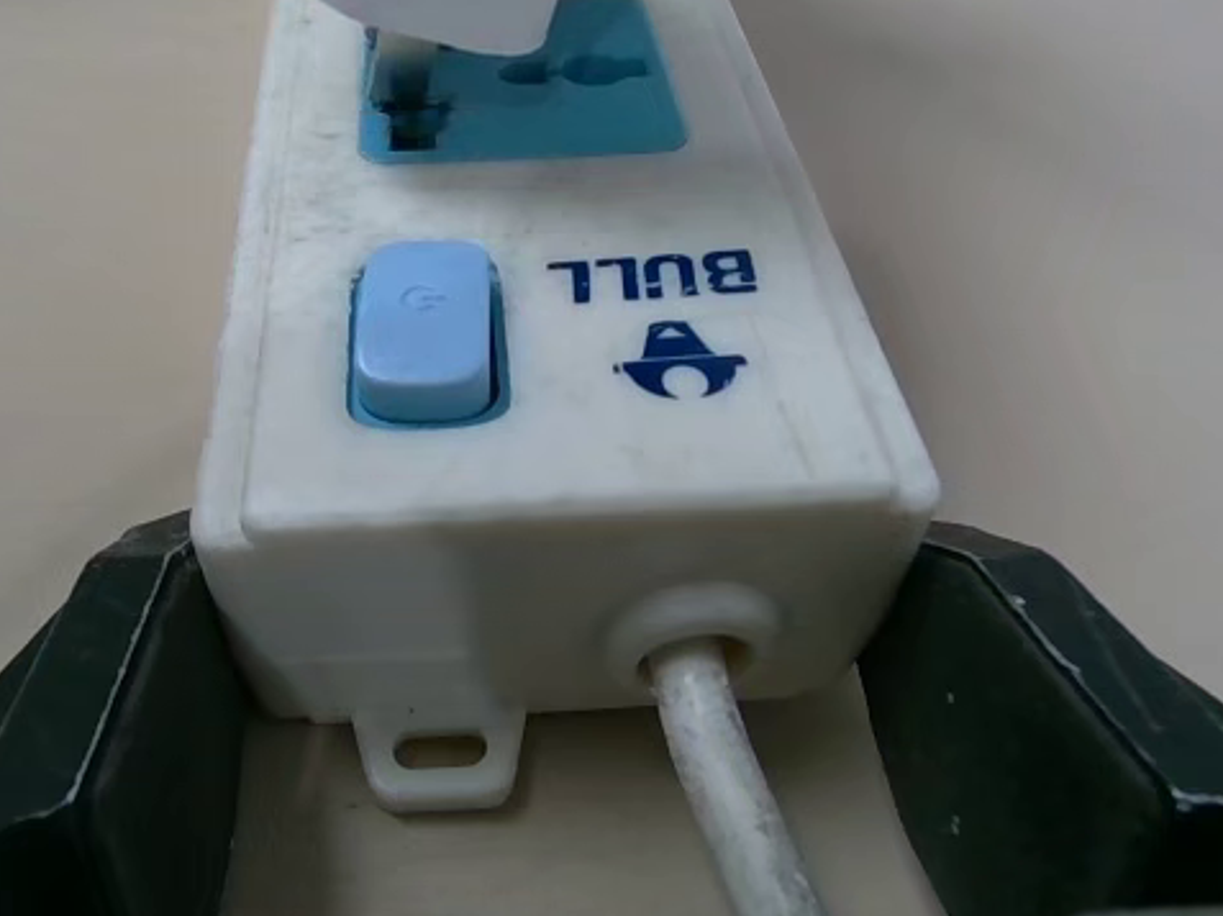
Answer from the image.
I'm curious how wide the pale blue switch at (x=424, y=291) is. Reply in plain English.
Something like 1.1 cm.
